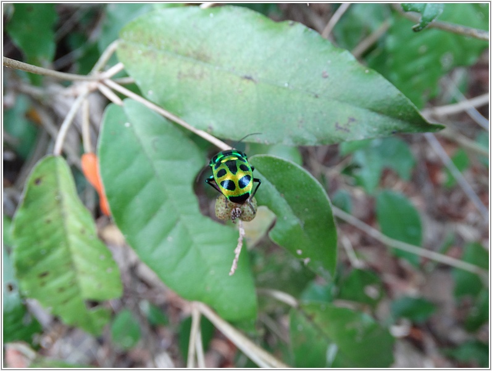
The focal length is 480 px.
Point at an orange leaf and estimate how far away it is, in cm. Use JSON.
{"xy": [95, 179], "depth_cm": 13.7}
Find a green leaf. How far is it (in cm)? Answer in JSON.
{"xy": [260, 78], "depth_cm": 11.3}
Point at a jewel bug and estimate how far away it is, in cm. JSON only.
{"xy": [233, 176], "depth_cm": 10.4}
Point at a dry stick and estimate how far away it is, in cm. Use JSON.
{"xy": [406, 245], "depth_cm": 21.4}
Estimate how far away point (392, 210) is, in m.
0.221
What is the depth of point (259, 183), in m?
0.111
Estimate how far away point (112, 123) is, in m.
0.123
